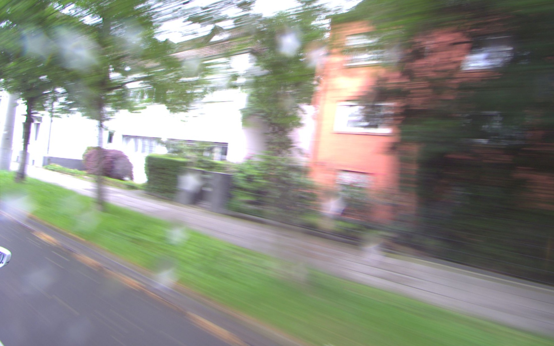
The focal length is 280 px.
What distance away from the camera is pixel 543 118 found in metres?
3.52

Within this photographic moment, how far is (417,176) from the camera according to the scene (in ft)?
22.8

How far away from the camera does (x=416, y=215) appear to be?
24.7 ft

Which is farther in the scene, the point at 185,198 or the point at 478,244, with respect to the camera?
the point at 185,198

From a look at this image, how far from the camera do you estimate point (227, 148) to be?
18468 mm

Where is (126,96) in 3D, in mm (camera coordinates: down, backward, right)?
(-2357, -8304, -4419)

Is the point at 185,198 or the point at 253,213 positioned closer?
the point at 253,213

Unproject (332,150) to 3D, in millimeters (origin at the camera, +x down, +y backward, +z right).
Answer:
(-1313, -12717, 2422)

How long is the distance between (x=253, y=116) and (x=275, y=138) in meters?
13.9

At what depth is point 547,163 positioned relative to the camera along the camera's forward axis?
517cm

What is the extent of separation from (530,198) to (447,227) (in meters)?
1.49

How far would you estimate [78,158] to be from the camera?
75.7 ft

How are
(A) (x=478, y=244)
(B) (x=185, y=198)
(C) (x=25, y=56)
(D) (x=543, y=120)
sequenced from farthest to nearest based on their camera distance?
(B) (x=185, y=198) > (C) (x=25, y=56) > (A) (x=478, y=244) > (D) (x=543, y=120)

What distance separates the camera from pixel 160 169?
12168 mm

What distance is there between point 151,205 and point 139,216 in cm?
320

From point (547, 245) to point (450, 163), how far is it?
2.36 metres

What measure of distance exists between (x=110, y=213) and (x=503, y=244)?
28.4ft

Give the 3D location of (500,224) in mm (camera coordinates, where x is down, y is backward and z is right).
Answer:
(841, -5722, 4461)

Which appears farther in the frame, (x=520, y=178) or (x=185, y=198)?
(x=185, y=198)

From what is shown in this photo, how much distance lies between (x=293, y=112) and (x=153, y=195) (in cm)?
897

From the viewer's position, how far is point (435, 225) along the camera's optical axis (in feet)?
20.4

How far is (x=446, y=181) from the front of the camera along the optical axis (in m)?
6.18

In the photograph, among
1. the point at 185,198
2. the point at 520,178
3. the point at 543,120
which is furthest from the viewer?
the point at 185,198
